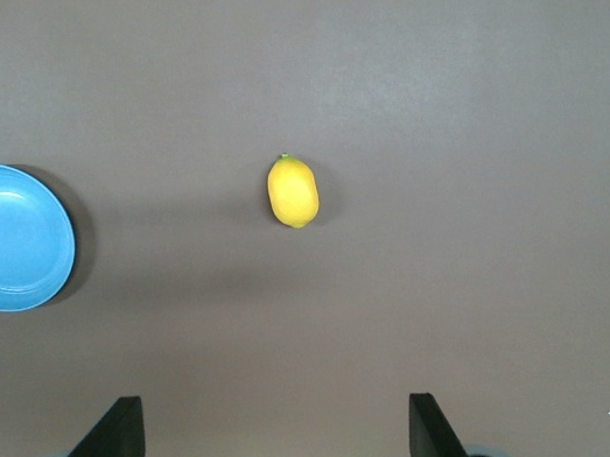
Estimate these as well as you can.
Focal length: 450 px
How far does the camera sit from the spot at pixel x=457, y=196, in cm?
Approximately 59.4 cm.

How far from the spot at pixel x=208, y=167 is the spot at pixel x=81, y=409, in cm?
They're about 41.1 cm apart.

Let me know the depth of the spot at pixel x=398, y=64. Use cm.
Around 56.2 cm.

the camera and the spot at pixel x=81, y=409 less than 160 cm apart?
Yes

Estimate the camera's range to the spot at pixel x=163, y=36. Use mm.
The depth is 557 mm.

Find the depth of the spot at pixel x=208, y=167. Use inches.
Approximately 23.2 in.

